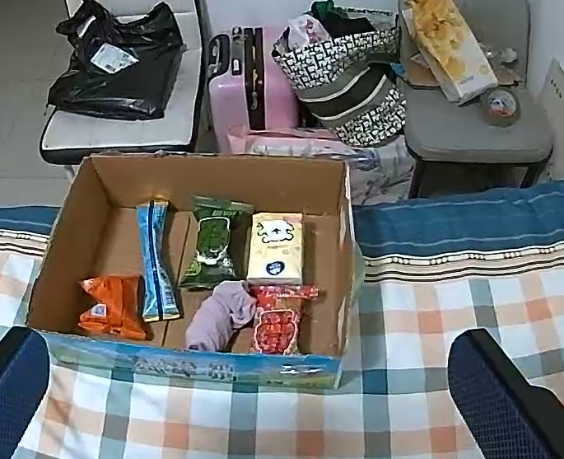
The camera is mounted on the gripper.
Operator: What depth does the camera see the open cardboard box at x=66, y=241 at?
A) 111.3 cm B) 55.9 cm
Robot: B
Operator: Please report the distance between the lens and the blue packet at x=156, y=261.
A) 59.9 cm B) 112.4 cm C) 211.0 cm
Robot: A
Operator: Depth to the red packet at x=280, y=320, please.
A) 33.0 cm B) 54.9 cm
Robot: B
Operator: Tell me the distance from the camera to the green packet at x=216, y=253.
A) 37.1 cm B) 59.1 cm C) 23.3 cm D) 94.1 cm
Robot: B
